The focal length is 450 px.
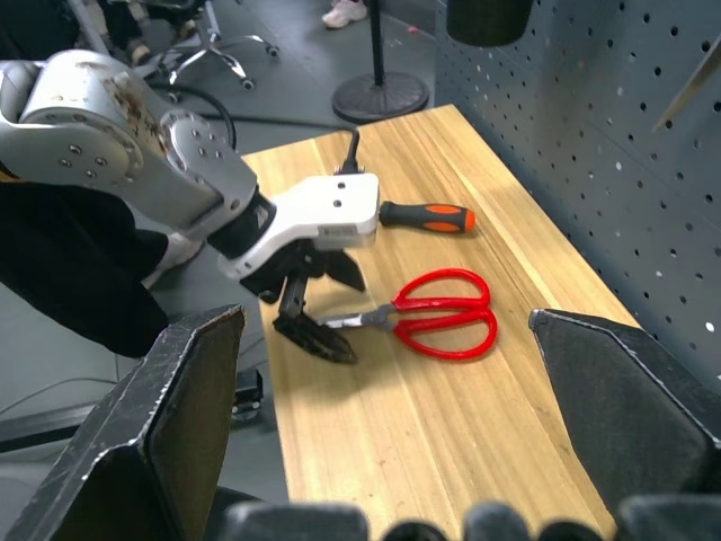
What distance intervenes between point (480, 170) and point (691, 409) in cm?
44.8

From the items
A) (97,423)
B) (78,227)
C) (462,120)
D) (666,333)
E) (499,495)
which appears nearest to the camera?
(97,423)

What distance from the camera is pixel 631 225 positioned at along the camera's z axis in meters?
0.328

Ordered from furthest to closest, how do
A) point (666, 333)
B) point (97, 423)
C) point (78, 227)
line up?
point (78, 227) > point (666, 333) > point (97, 423)

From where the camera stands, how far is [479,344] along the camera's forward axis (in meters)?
0.342

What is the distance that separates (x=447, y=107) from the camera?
1.864 ft

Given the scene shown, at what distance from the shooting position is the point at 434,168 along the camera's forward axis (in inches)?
19.41

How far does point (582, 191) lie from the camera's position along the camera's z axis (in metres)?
0.371

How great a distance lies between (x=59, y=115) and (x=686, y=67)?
334 millimetres

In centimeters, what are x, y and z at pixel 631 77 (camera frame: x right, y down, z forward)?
(18.3, -12.9, 29.6)

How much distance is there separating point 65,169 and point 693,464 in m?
0.260

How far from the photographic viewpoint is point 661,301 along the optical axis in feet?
1.035

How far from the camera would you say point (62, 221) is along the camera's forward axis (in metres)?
0.810

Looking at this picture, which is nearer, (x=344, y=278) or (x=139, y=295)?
(x=344, y=278)

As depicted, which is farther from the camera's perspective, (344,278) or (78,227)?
(78,227)

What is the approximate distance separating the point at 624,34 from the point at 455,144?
233 mm

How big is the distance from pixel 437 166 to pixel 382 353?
24.5cm

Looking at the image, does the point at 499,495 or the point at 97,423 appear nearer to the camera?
the point at 97,423

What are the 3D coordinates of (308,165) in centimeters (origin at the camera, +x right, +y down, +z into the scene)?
(-5.7, -12.0, 51.2)

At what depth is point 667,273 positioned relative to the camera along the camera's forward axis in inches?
12.02

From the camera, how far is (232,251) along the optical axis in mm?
296

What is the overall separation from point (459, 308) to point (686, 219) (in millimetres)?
164

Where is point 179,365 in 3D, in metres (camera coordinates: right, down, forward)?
(-0.028, 0.015, 0.069)
